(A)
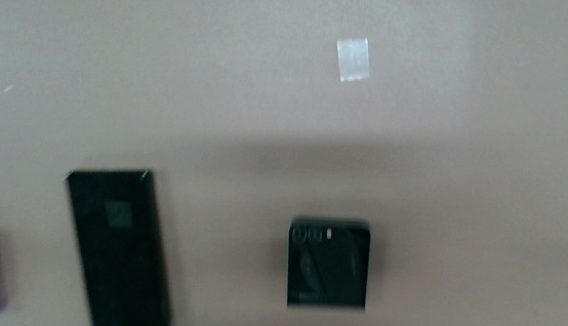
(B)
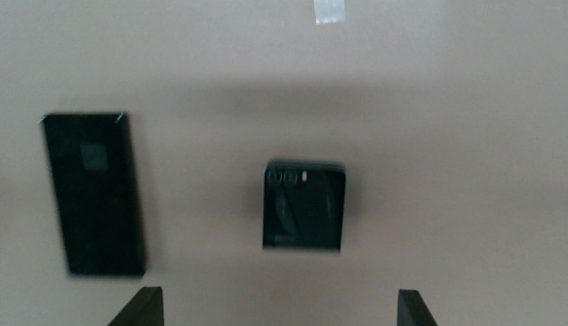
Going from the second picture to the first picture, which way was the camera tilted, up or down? up
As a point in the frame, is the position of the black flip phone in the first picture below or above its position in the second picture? below
